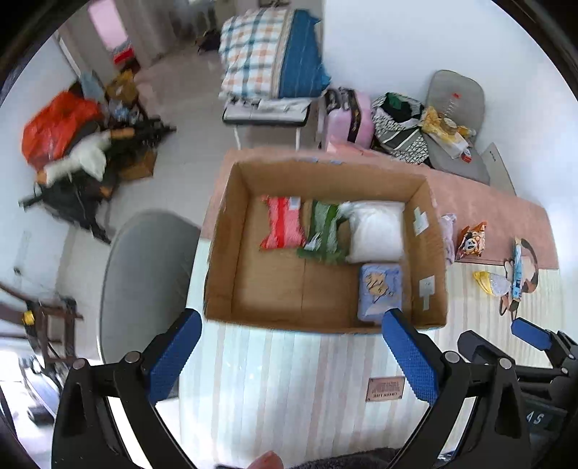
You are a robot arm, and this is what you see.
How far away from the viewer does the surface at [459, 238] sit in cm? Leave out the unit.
40.7
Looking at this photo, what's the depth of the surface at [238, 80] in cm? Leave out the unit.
85.5
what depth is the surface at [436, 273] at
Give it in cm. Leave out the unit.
29.8
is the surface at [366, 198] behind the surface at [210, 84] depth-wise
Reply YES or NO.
NO
